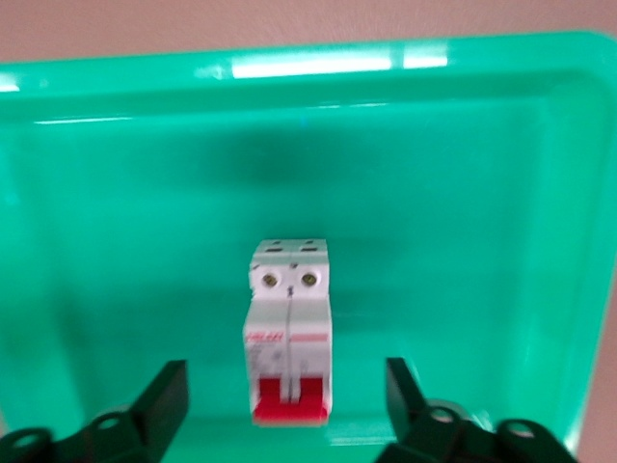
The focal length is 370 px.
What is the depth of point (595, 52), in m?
0.158
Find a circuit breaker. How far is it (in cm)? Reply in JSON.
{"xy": [290, 333], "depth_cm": 15.4}
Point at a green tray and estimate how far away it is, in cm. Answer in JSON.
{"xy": [482, 193], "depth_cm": 20.3}
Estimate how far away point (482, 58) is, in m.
0.163
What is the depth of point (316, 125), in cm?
19.2
